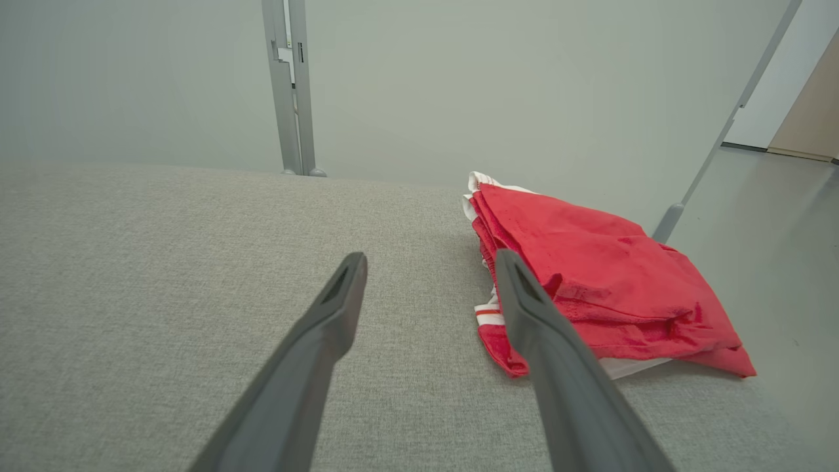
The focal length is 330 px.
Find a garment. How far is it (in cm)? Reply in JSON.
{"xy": [633, 295], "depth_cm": 21.4}
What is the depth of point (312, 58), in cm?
64.1
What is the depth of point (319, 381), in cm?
7.1
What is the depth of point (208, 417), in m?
0.171
